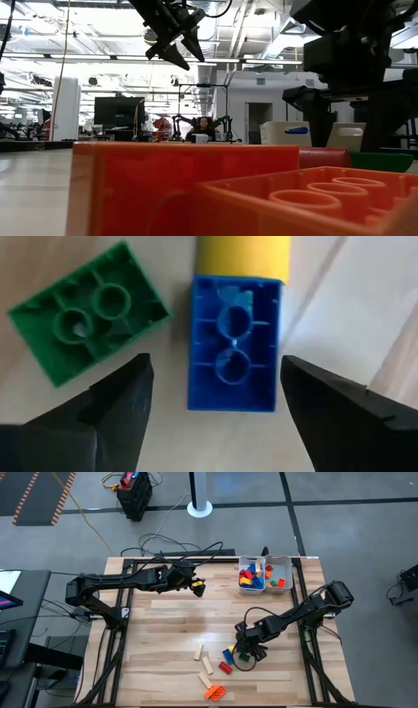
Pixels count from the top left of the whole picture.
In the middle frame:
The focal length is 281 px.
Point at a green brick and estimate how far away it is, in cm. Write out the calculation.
Pixel: (89, 311)
Edges: (31, 350), (147, 278)
Size in pixels = √((147 - 31)² + (350 - 278)²) = 137 px
Actual size ≈ 4.6 cm
Distance from the camera = focal length × actual size / size in pixels = 281 × 4.6 / 137 = 9.4 cm
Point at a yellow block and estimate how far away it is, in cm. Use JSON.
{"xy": [245, 239], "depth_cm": 10.1}
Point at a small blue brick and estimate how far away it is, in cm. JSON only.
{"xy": [233, 355], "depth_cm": 10.1}
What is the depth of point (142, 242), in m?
0.120
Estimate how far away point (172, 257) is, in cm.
12.0
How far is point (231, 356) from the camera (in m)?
0.101
